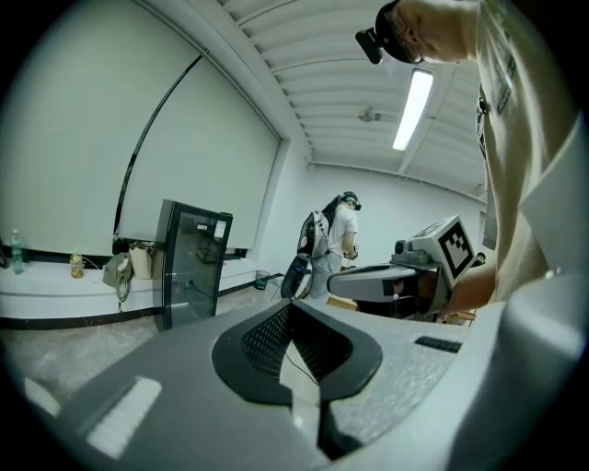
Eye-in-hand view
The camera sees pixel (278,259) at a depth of 271 centimetres.
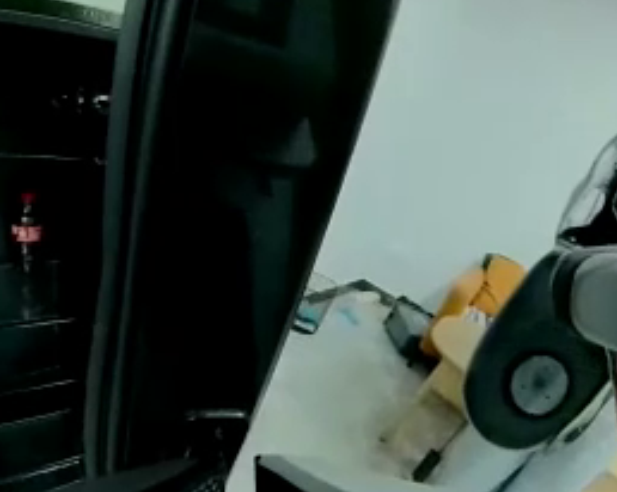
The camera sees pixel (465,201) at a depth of 216 centimetres.
